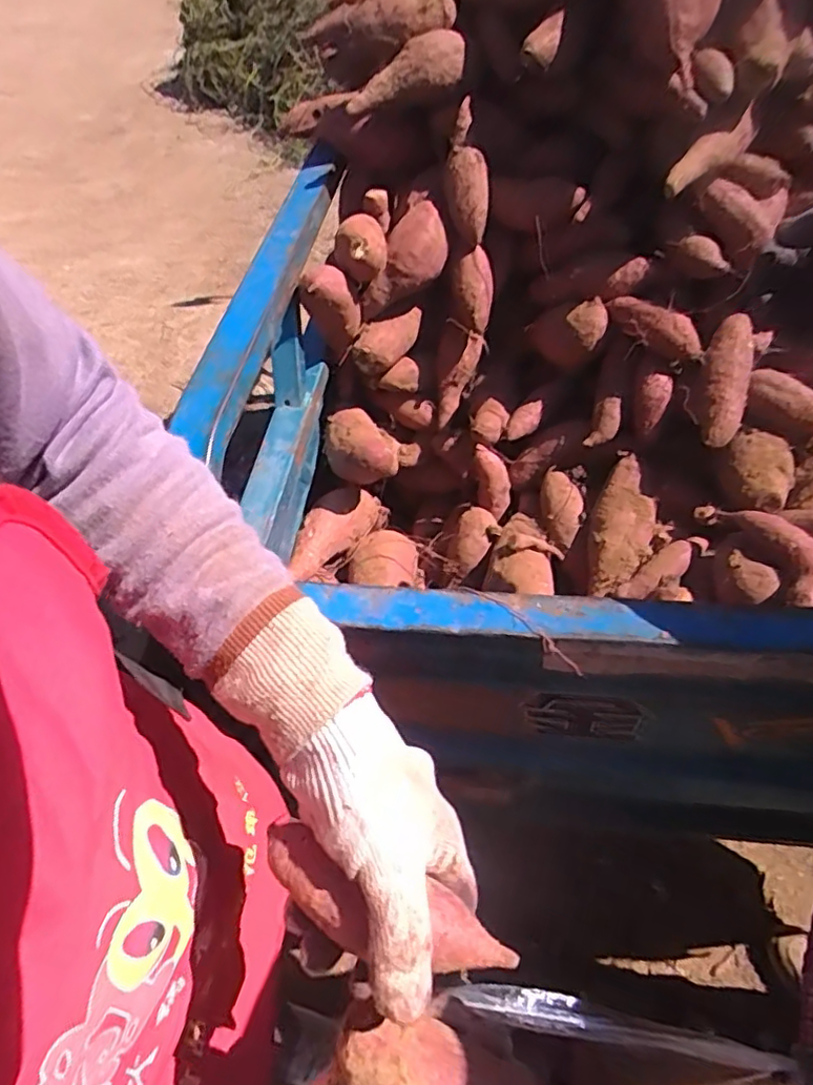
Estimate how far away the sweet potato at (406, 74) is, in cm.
66.1
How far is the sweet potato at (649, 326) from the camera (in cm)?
63.7
